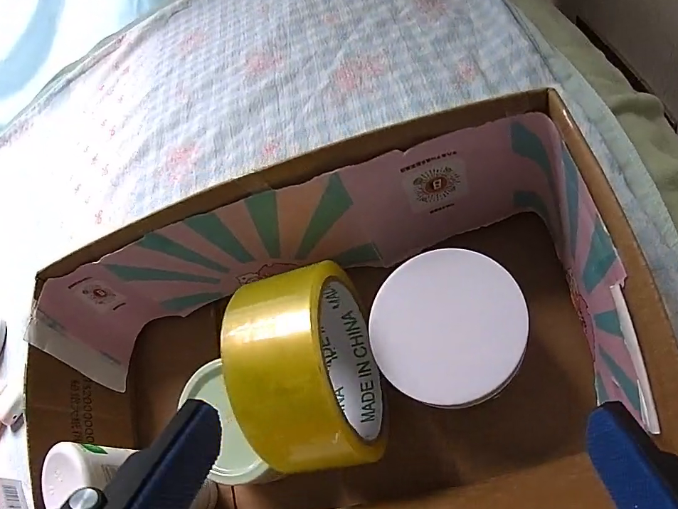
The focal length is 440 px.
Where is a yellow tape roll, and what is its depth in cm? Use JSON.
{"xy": [287, 372], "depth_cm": 15.5}
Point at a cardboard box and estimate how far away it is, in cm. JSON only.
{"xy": [671, 365], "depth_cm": 11.6}
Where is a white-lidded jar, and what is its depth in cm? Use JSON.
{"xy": [448, 326], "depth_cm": 17.9}
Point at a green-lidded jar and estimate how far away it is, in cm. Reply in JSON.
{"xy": [201, 386], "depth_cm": 21.5}
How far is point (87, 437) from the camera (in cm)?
20.9
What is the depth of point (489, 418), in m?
0.21
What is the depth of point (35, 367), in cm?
18.9
